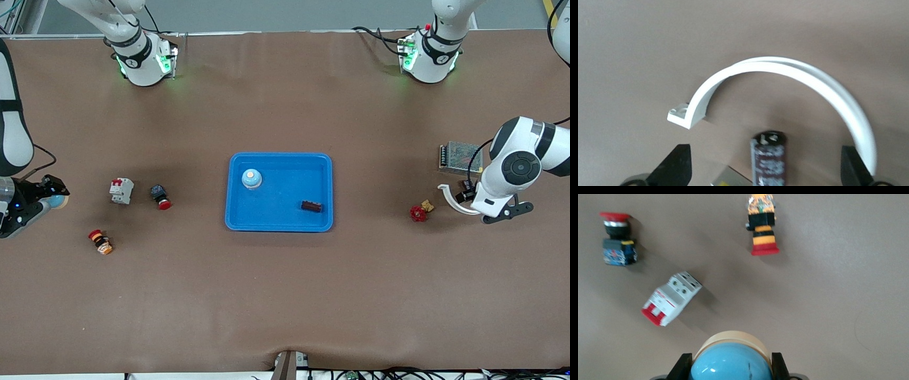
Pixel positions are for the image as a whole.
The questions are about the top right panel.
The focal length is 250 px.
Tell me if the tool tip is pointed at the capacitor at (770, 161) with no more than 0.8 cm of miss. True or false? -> False
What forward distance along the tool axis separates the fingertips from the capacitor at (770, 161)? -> About 0.037 m
